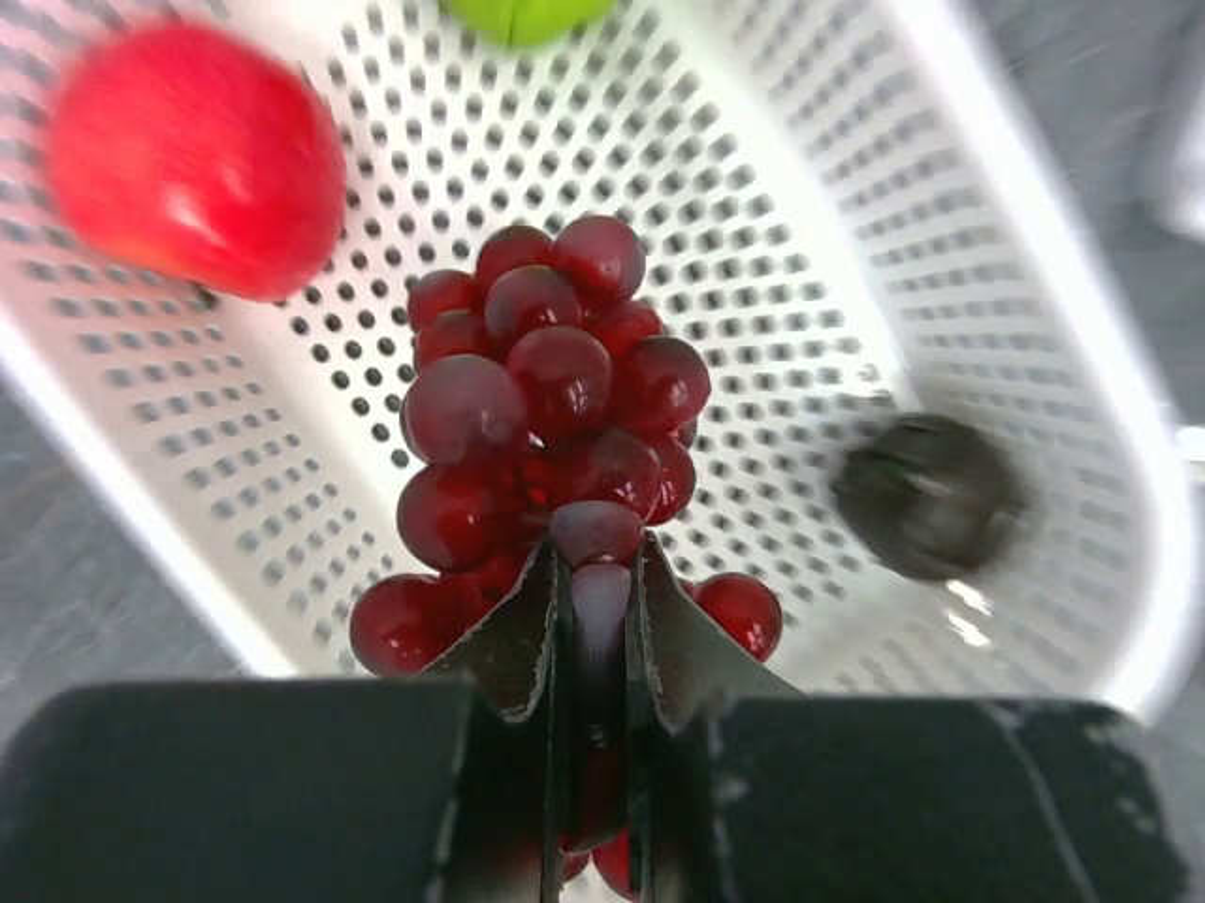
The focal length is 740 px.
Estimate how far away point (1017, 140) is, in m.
0.183
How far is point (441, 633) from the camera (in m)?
0.137
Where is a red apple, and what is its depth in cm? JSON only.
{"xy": [194, 158], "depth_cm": 20.3}
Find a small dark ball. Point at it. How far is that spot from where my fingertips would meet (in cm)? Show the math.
Where the fingertips would meet: pixel (605, 546), depth ≈ 14.9 cm
Small dark ball: pixel (931, 493), depth ≈ 24.2 cm
Forward = object depth − fingertip depth = 24.2 − 14.9 = 9.3 cm
Right of the fingertips ≈ 10.6 cm
Down from the fingertips ≈ -0.6 cm
Straight-line distance = √(forward² + right² + down²) = √(9.3² + 10.6² + (-0.6)²) = 14.1 cm
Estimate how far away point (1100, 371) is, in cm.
19.2
